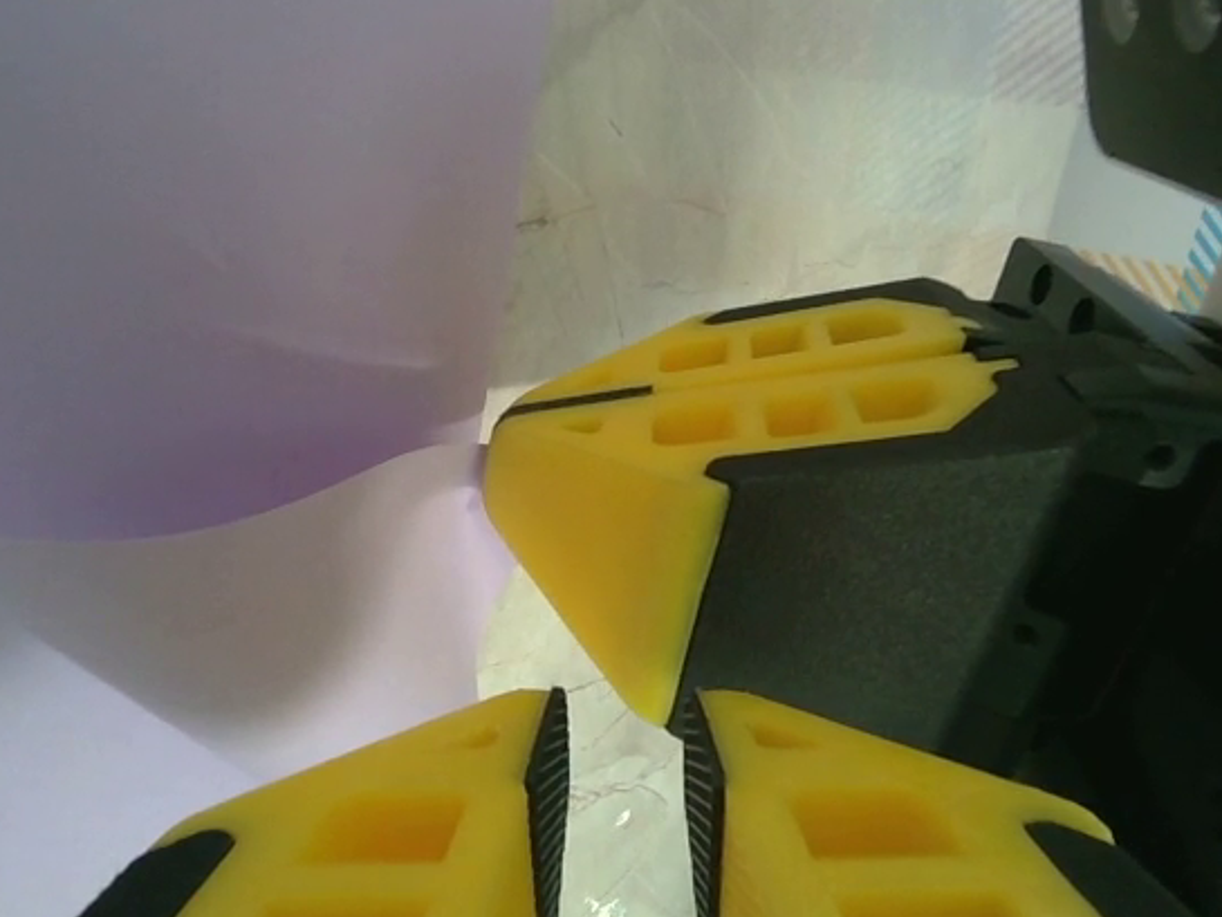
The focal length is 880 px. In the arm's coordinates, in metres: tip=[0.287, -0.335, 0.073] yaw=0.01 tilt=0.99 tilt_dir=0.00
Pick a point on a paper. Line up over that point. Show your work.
Paper: at (223, 106)
Spot straight below the gripper: (290, 565)
Offset right in the picture ≈ 0.003 m
Offset up in the picture ≈ 0.060 m
Picture right, in the arm's axes = (cos(yaw), sin(yaw)) = (cos(0.01), sin(0.01)) = (1.000, 0.010)
Picture up, in the arm's axes = (-sin(yaw), cos(yaw)) = (-0.010, 1.000)
Move = offset right × picture right + offset up × picture up = 0.003 × (1.000, 0.010) + 0.060 × (-0.010, 1.000) = (0.002, 0.060) m
New position = tip + move = (0.287, -0.335) + (0.002, 0.060) = (0.289, -0.275) m
Length of the move = √(0.002² + 0.060²) = 0.060 m
Lined up already (within 0.02 m)? 0.060 ≥ 0.02, so no
